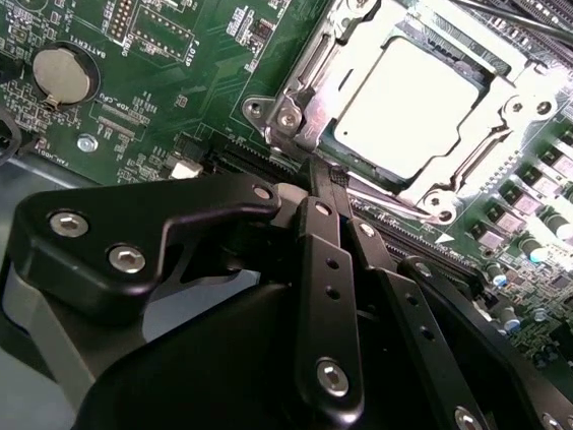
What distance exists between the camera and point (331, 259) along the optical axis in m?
0.10

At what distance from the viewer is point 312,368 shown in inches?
2.52

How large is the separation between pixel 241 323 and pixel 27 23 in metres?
0.14

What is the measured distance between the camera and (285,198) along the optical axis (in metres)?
0.12

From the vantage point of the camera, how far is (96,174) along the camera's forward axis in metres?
0.17

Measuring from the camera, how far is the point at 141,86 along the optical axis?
150 millimetres

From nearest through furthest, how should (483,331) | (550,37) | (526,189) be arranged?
(483,331)
(550,37)
(526,189)

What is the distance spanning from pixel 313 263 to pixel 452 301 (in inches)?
1.75

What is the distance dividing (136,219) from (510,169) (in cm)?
14.9

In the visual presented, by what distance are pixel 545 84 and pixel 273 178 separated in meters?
0.11

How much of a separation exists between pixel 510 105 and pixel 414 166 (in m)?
0.04

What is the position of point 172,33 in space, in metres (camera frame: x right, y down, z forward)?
(-0.040, -0.064, 0.139)

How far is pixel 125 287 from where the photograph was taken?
0.07 metres

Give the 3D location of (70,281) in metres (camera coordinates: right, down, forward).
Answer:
(-0.036, 0.011, 0.067)

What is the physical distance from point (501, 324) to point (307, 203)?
14.6cm

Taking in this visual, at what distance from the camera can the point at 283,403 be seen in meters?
0.06

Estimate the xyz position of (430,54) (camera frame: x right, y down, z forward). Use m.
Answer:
(0.049, -0.054, 0.134)

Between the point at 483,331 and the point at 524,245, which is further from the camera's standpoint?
the point at 524,245

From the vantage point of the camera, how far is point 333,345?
70 mm

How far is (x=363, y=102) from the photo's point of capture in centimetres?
14.3

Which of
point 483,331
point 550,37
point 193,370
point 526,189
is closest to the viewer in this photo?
point 193,370

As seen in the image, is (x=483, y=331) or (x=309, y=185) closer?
(x=483, y=331)

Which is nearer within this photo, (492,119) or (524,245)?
(492,119)
